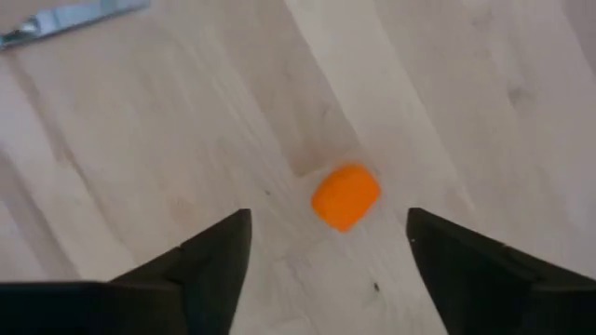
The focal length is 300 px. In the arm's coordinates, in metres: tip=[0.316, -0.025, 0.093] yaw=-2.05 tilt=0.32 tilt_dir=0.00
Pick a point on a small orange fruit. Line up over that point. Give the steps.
Small orange fruit: at (348, 192)
Spot straight below the gripper: (335, 192)
Offset right in the image ≈ 0.008 m
Offset up in the image ≈ 0.001 m
Image right, in the arm's axes = (cos(yaw), sin(yaw)) = (cos(-2.05), sin(-2.05)) = (-0.461, -0.887)
Image up, in the arm's axes = (-sin(yaw), cos(yaw)) = (0.887, -0.461)
Move = offset right * image right + offset up * image up = 0.008 * (-0.461, -0.887) + 0.001 * (0.887, -0.461) = (-0.003, -0.008) m
Target = tip + move = (0.316, -0.025) + (-0.003, -0.008) = (0.313, -0.033) m
Distance to move = sqrt((-0.003)^2 + (-0.008)^2) = 0.009 m
Lined up before moving (within 0.02 m)? 0.009 < 0.02, so yes
